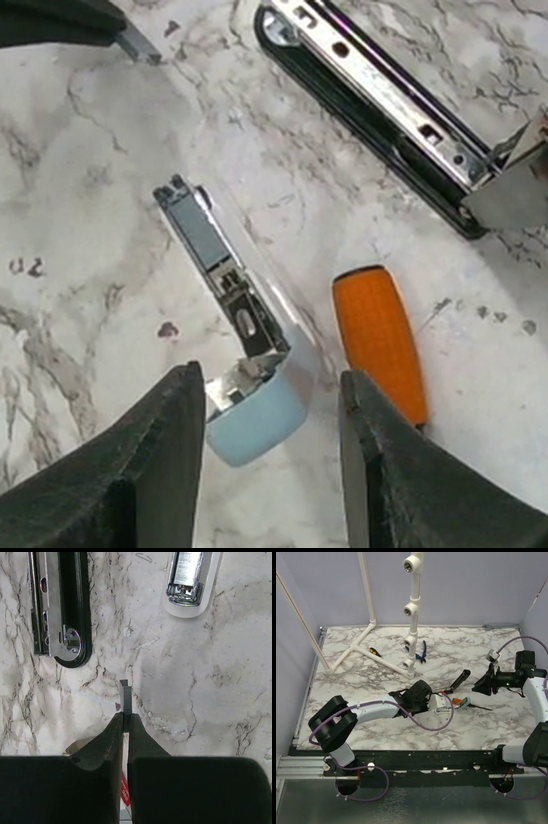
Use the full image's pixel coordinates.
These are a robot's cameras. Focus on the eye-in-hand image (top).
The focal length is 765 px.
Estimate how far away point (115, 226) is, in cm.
36.3
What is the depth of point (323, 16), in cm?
32.4
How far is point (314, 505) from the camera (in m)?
0.308
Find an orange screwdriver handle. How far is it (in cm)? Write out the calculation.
Pixel: (379, 342)
Opposite edges: (349, 360), (414, 341)
Size in pixels = sqrt((414 - 349)^2 + (360 - 341)^2) = 68 px
Physical size ≈ 2.6 cm
Distance = focal length * physical size / size in pixels = 765 * 2.6 / 68 = 29.2 cm
